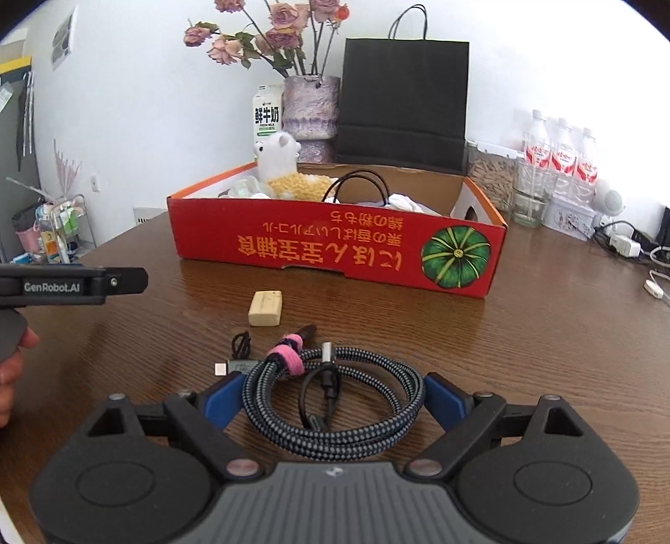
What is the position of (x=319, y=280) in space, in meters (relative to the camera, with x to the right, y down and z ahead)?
(-0.015, -0.020, 0.281)

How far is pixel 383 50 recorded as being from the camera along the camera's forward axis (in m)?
0.452

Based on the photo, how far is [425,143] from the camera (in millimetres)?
516

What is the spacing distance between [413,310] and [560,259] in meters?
0.288

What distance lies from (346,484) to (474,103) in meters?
0.716

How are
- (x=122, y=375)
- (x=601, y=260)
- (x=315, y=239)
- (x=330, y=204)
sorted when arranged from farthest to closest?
1. (x=601, y=260)
2. (x=315, y=239)
3. (x=330, y=204)
4. (x=122, y=375)

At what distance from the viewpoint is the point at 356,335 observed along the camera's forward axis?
218 mm

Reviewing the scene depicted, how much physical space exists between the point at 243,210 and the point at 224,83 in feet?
2.393

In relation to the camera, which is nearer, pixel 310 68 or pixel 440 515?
pixel 440 515

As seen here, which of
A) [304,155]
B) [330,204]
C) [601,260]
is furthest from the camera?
[304,155]

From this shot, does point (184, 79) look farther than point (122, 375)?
Yes

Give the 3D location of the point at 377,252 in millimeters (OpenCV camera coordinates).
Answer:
(35, -42, 260)

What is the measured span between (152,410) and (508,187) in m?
0.620

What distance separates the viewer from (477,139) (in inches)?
21.95

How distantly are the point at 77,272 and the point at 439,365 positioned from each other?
222 millimetres

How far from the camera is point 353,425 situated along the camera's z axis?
14.7cm

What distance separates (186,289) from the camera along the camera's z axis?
0.871 ft

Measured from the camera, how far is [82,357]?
183 millimetres

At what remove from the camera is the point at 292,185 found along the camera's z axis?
400 mm

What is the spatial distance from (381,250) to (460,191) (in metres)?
0.242

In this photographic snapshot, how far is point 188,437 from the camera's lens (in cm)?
6.6

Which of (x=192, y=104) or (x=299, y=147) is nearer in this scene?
(x=299, y=147)

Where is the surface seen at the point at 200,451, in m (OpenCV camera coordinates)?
(-0.031, 0.034, 0.061)
